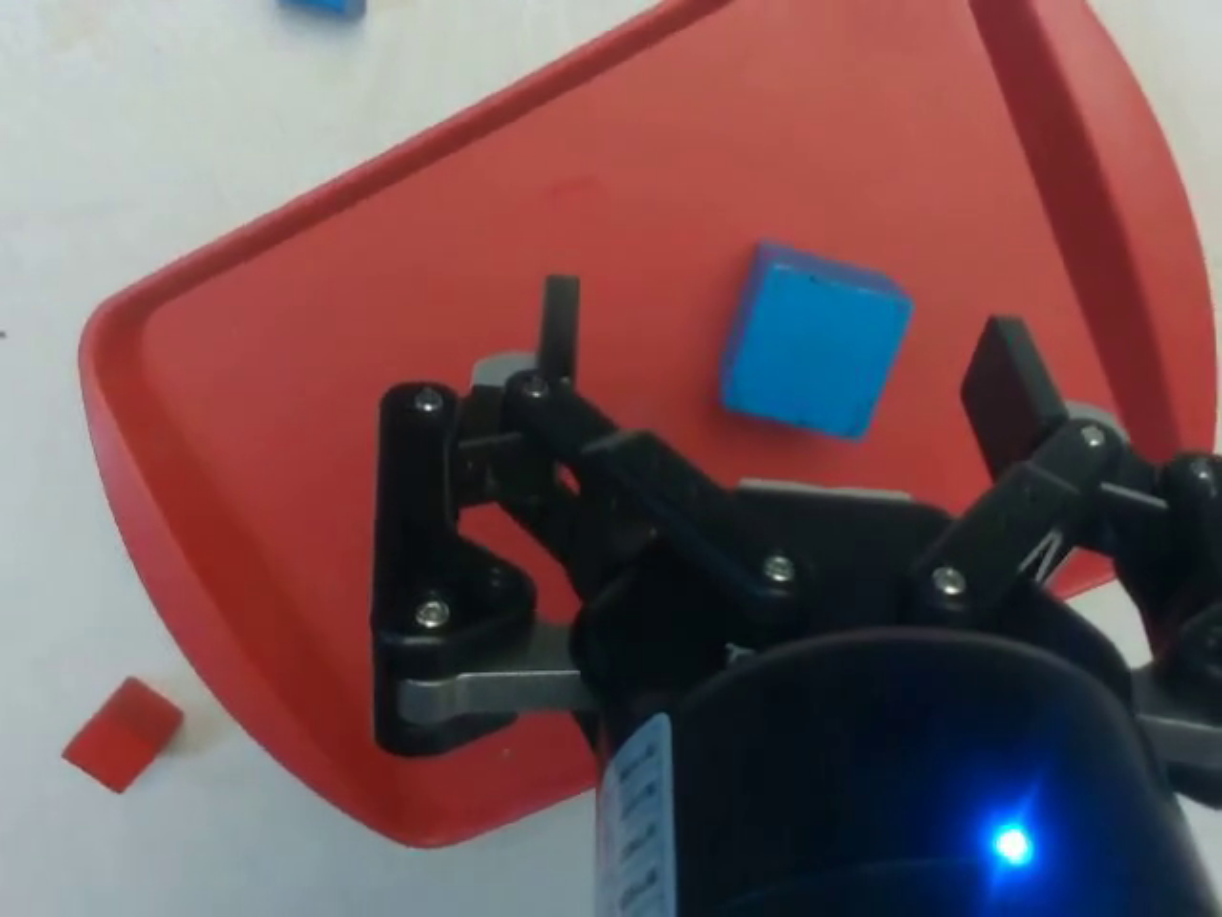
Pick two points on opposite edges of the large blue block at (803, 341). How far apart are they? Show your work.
Physical size ≈ 5.2 cm
Opposite edges: (735, 322), (891, 366)
Size in pixels = sqrt((891 - 735)^2 + (366 - 322)^2) = 162 px
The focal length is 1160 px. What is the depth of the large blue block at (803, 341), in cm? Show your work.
Distance from the camera = focal length * physical size / size in pixels = 1160 * 5.2 / 162 = 37.2 cm
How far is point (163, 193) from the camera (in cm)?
41.7
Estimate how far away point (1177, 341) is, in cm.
39.8
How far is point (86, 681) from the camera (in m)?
0.487
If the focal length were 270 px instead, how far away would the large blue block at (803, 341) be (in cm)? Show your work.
Distance from the camera = focal length * physical size / size in pixels = 270 * 5.2 / 162 = 8.7 cm
